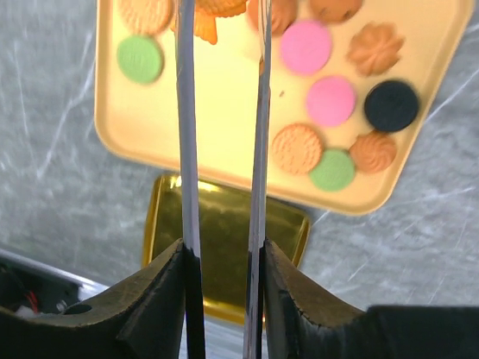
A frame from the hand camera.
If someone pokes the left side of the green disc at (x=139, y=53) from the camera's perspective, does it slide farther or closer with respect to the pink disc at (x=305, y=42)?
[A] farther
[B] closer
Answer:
[B]
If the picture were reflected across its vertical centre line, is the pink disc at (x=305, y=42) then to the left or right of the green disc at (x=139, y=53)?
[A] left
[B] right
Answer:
[A]
